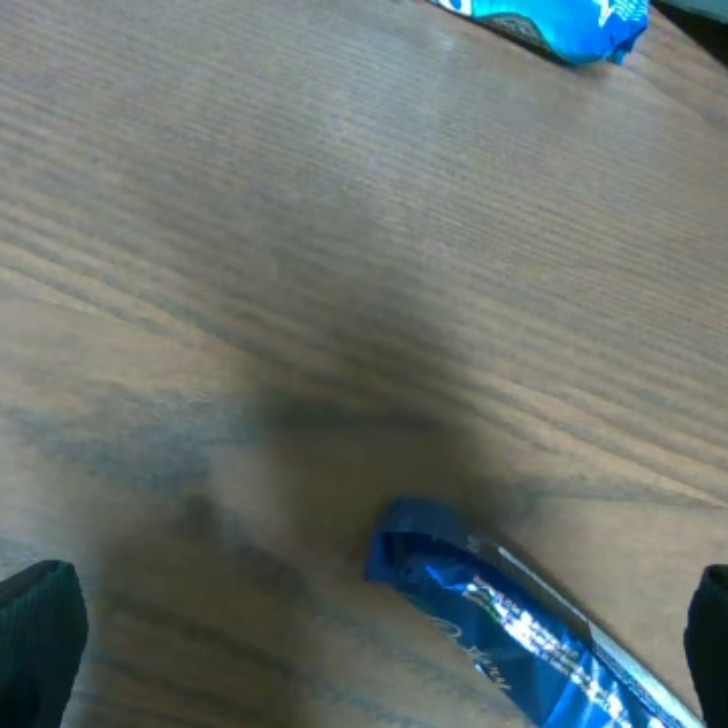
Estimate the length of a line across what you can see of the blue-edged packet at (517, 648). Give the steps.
Physical span: about 3.2 cm
Opposite edges: (492, 678), (562, 597)
Span in the image = sqrt((562 - 492)^2 + (678 - 597)^2) = 107 px
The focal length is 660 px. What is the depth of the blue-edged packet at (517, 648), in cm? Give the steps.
Depth = focal length * physical span / span in the image = 660 * 3.2 / 107 = 19.7 cm
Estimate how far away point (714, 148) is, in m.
0.297
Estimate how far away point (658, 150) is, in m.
0.288
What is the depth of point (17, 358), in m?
0.192
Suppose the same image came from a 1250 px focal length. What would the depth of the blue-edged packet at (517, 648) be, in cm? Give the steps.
Depth = focal length * physical span / span in the image = 1250 * 3.2 / 107 = 37.4 cm
